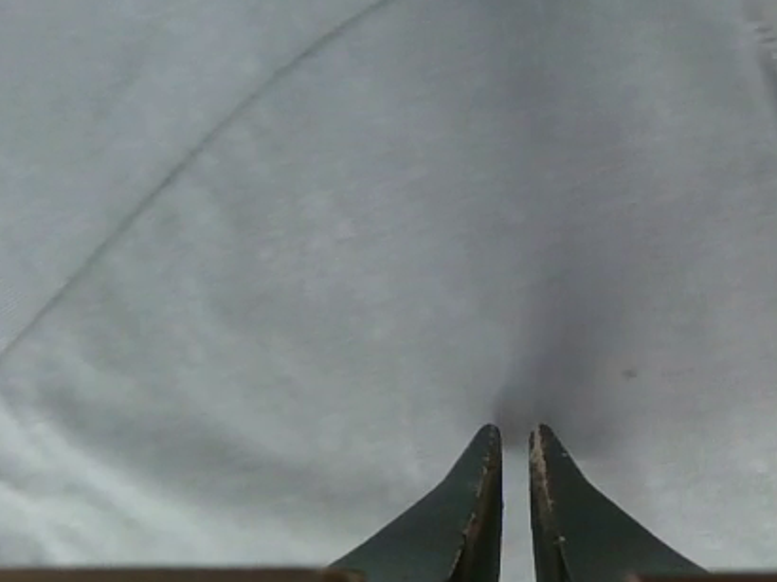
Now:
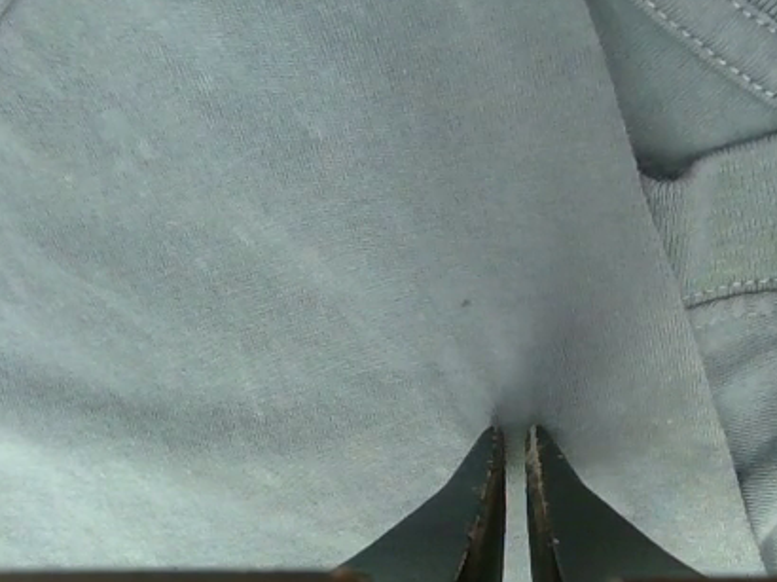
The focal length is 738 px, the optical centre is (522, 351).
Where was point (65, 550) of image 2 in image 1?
out of view
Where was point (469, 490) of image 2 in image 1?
on the gripper
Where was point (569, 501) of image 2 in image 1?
on the gripper
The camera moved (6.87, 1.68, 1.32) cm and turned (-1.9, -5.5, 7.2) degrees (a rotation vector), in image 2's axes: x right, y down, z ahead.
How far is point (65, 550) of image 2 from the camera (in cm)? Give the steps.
Same point in image 1: out of view, so can't triangulate
Depth by eye ≈ 18.6 cm
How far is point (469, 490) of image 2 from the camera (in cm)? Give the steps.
Same point in image 1: it moves with the camera, so can't triangulate
Depth by eye ≈ 10.9 cm
